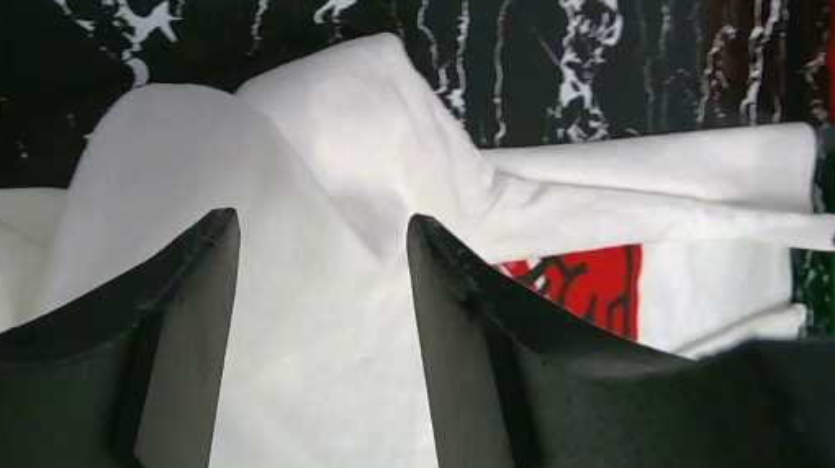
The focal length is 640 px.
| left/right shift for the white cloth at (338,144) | 0.4 cm to the right |
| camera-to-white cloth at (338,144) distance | 24.0 cm |
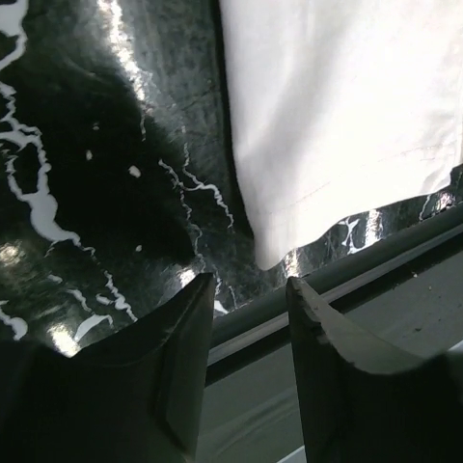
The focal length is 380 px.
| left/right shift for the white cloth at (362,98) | 4.6 cm to the right |
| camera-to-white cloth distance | 15.6 cm |
